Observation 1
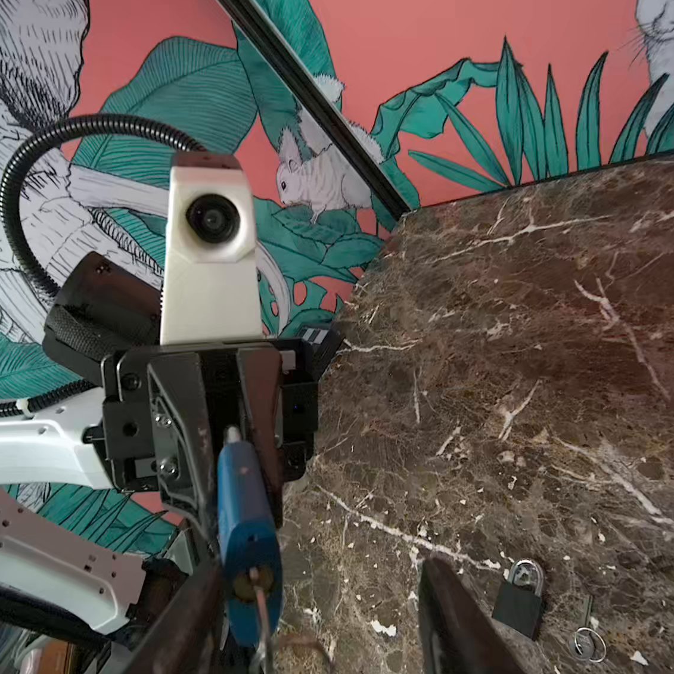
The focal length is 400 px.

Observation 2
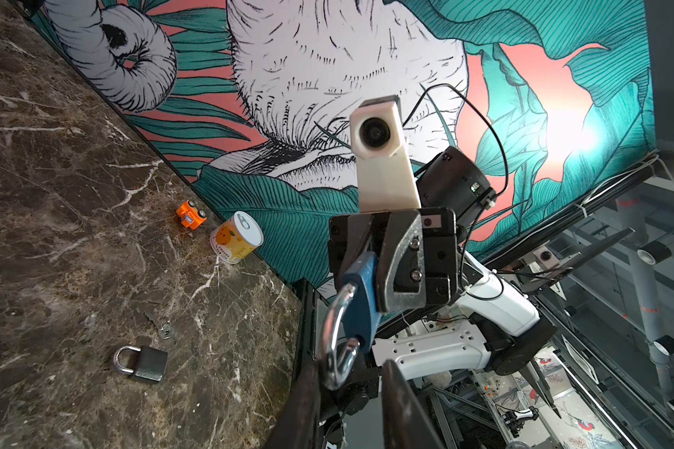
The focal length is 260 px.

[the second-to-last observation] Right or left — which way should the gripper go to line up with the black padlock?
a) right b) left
a) right
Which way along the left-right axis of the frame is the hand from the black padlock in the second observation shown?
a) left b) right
b) right
